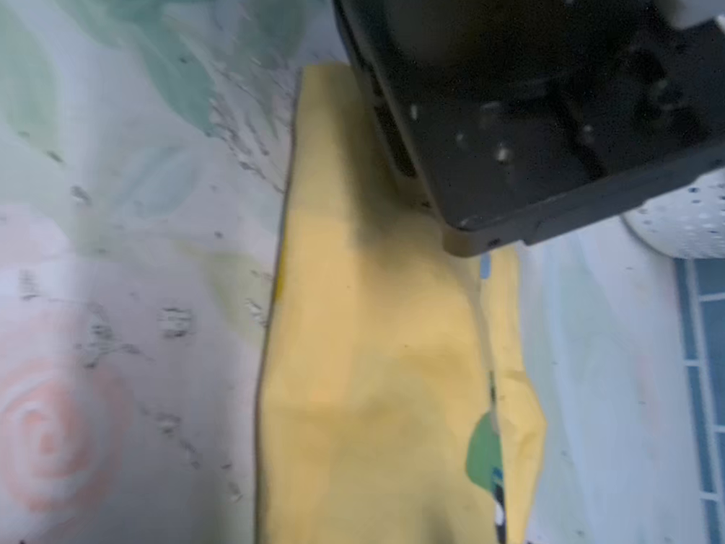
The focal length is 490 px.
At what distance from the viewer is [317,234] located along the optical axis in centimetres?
16.8

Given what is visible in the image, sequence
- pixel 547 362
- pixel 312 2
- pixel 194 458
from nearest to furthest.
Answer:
pixel 194 458 → pixel 312 2 → pixel 547 362

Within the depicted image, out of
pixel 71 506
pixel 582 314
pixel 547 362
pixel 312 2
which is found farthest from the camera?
pixel 582 314

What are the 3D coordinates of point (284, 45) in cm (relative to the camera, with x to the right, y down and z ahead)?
(-3.3, -8.7, 20.1)

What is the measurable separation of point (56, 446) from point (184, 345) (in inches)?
1.76

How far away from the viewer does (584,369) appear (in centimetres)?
37.4

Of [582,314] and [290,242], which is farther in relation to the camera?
[582,314]

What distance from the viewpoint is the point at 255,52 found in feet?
0.617

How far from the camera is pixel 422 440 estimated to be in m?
0.152

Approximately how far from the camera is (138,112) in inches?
5.75

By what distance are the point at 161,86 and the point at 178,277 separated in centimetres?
6.0

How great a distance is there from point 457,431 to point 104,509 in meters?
0.105

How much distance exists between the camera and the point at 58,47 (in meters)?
0.130

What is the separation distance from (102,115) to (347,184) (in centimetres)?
8.4

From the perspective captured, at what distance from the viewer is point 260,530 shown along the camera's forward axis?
0.146 metres

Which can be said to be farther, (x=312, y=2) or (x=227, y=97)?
(x=312, y=2)

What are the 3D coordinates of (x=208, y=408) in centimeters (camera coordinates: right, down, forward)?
(-4.9, 4.0, 14.6)

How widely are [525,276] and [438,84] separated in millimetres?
222

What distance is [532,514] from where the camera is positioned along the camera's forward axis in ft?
0.923

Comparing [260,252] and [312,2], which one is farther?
[312,2]

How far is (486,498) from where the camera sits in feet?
0.503

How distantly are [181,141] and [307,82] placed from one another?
0.197 ft

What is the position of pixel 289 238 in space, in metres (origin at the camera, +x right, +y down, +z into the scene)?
(-0.026, -0.011, 0.170)
